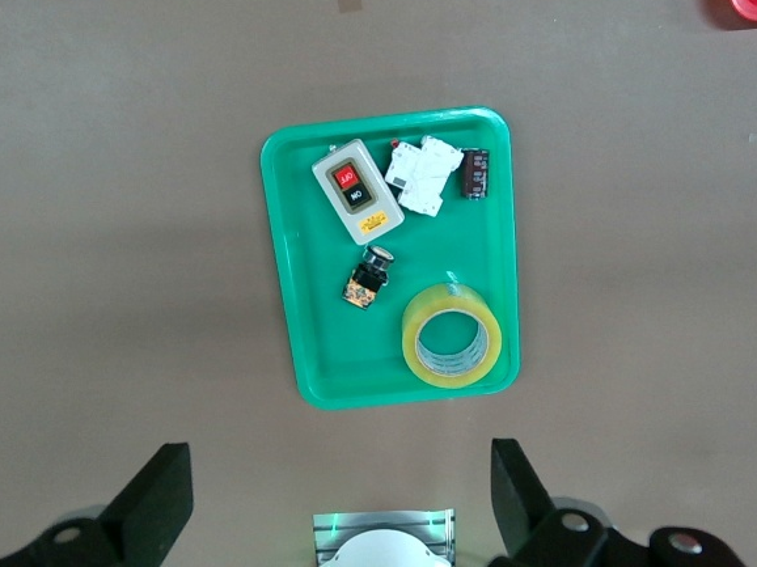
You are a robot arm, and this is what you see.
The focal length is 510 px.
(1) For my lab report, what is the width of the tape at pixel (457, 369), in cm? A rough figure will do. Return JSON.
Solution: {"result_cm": 11}
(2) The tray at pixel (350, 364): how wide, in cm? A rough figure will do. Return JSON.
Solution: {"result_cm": 27}
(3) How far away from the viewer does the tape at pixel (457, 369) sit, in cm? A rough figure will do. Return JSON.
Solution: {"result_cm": 59}
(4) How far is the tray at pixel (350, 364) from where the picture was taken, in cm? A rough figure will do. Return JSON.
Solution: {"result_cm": 63}
